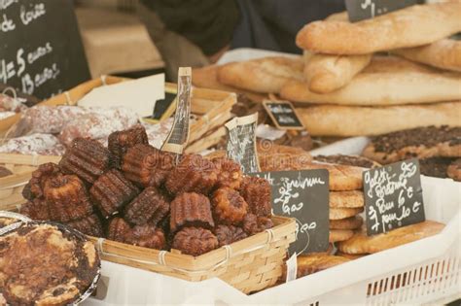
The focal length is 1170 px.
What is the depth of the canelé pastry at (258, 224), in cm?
276.5
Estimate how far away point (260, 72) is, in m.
5.277
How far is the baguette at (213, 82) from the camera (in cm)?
545.3
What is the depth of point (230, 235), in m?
2.681
